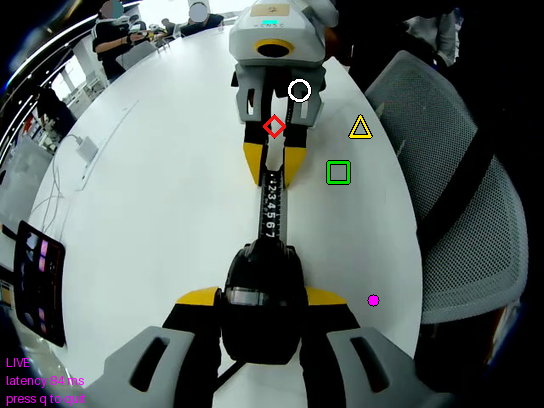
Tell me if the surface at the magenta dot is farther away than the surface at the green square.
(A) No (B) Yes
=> (A)
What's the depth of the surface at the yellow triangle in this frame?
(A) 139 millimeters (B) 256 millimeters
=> (B)
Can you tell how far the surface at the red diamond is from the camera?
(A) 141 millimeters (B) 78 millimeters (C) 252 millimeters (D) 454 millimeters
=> (C)
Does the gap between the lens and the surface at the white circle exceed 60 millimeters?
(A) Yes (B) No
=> (A)
